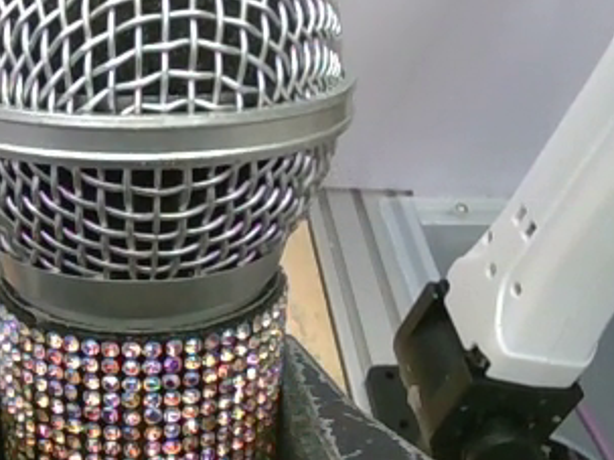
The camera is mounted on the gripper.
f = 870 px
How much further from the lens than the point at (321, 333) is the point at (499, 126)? About 10.0 cm
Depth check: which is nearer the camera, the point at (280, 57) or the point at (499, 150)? The point at (280, 57)
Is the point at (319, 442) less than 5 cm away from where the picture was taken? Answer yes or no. No
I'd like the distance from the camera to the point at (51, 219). About 9.3 cm
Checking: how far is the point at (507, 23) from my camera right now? About 66.7 cm
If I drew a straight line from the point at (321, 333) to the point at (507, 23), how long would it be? About 26.8 cm
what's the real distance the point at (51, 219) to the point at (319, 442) About 3.9 cm
